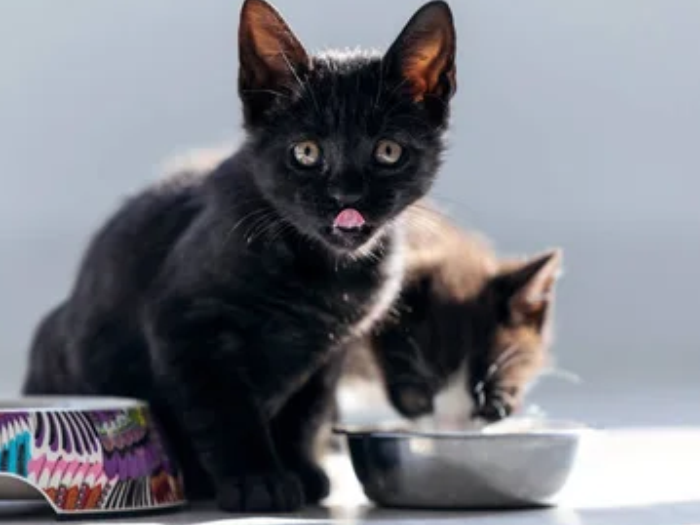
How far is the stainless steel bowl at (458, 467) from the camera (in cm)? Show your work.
Edges: (351, 467), (575, 465)
Real span ≈ 31.0 cm
Span in pixels = √((575 − 351)² + (467 − 465)²) = 224 px
Focal length ≈ 1730 px
Depth = focal length × real span / span in pixels = 1730 × 31.0 / 224 = 239.4 cm
